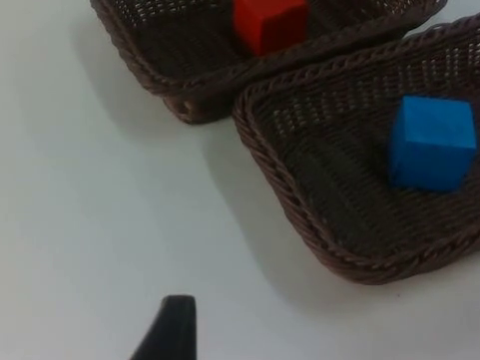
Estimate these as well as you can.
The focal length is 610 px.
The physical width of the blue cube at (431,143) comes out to six centimetres.
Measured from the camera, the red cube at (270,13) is fifty-four centimetres away.
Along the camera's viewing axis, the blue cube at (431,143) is forty-four centimetres out.
